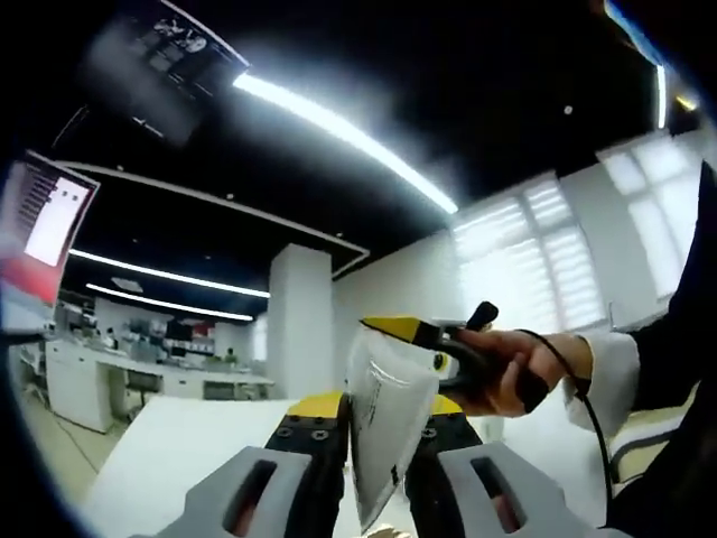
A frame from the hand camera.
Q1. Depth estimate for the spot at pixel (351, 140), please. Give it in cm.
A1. 161.5 cm.

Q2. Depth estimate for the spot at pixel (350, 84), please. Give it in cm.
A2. 142.5 cm.

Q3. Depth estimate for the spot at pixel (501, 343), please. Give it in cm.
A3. 22.3 cm.

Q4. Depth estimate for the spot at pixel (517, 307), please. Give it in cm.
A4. 218.8 cm.

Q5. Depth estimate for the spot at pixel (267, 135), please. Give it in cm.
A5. 174.8 cm.

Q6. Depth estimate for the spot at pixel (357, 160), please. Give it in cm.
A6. 222.1 cm.

